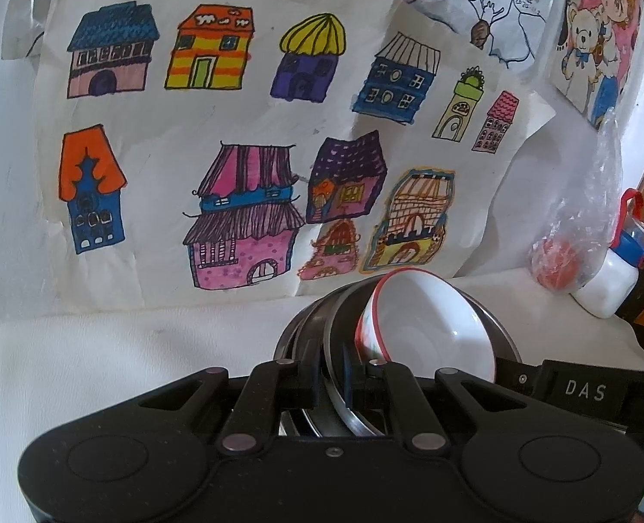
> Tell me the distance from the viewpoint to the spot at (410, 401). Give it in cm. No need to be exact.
Around 8 cm.
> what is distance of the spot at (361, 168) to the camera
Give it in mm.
Looks like 210 mm.
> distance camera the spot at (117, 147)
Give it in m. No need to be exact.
Its depth is about 0.14 m.
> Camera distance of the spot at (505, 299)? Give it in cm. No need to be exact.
It's 33 cm away.
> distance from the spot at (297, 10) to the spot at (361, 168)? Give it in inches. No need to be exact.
4 in or so.
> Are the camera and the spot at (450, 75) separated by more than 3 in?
Yep
